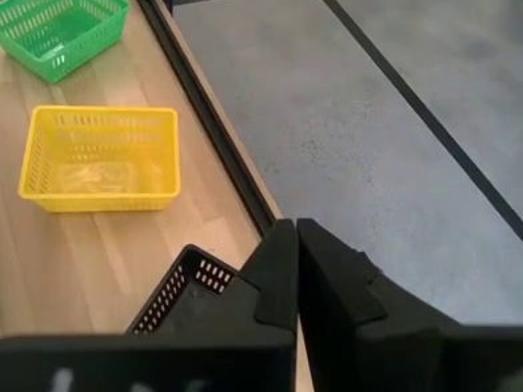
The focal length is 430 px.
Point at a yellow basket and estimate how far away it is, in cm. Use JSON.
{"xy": [100, 166], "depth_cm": 49.5}
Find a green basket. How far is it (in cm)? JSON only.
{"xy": [59, 20], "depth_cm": 59.9}
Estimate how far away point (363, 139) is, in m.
1.643
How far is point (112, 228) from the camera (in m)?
0.457
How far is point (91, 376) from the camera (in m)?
0.033
